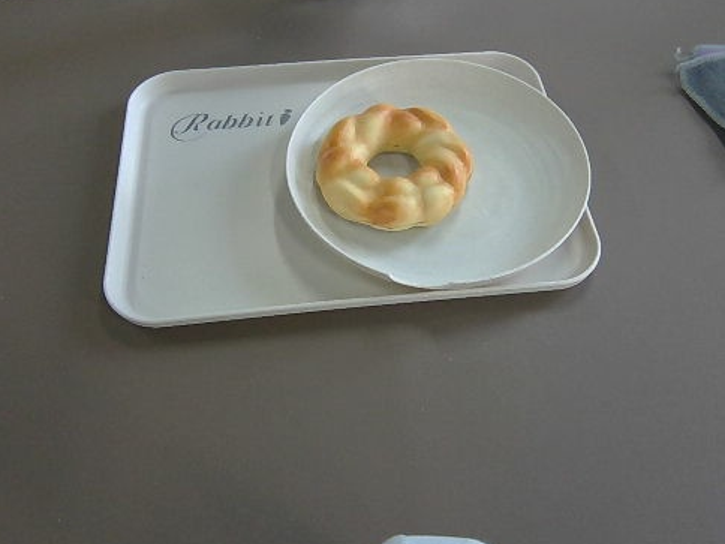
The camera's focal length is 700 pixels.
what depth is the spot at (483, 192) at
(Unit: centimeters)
I'd estimate 47.2cm.
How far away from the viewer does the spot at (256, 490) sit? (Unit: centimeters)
Maybe 36.3cm.
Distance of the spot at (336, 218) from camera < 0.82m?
yep
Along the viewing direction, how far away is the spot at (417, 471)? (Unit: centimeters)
Around 36.7cm.
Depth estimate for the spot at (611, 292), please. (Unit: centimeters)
42.8cm.
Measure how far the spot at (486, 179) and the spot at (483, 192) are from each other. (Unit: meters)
roughly 0.013m
